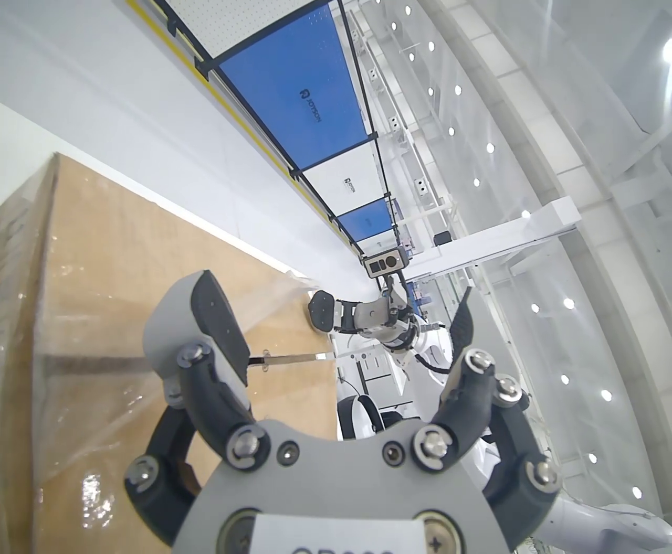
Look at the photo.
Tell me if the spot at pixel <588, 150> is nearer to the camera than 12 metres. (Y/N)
Y
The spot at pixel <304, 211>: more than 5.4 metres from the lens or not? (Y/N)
N
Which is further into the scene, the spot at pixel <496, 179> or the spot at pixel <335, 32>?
I think the spot at pixel <496, 179>.
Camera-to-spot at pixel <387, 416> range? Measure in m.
2.21 metres from the camera.
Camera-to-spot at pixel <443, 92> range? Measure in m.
I'd estimate 7.92 metres.
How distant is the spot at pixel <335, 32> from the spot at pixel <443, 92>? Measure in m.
Around 8.17 metres.
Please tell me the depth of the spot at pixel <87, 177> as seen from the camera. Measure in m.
I'd say 0.14 metres.
